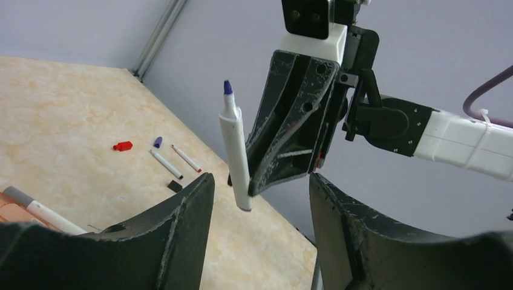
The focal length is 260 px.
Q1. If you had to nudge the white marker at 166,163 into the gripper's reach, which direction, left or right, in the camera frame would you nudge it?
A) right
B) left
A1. A

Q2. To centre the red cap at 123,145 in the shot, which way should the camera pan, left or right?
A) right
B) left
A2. B

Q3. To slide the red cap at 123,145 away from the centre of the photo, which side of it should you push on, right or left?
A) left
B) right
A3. B

